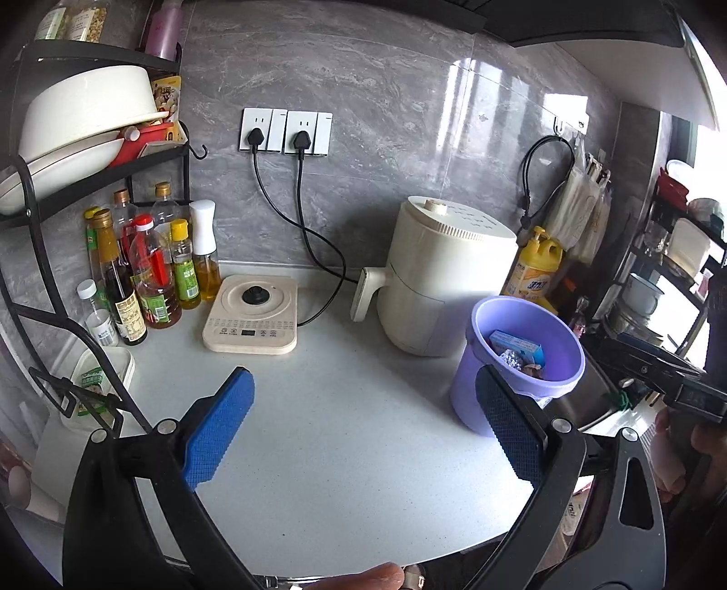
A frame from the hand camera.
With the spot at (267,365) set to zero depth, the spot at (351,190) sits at 11.5 centimeters.
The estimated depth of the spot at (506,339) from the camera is 40.4 centimeters.
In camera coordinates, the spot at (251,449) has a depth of 30.3 centimeters.
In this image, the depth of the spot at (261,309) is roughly 50.5 centimeters.
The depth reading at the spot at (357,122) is 46.9 centimeters.
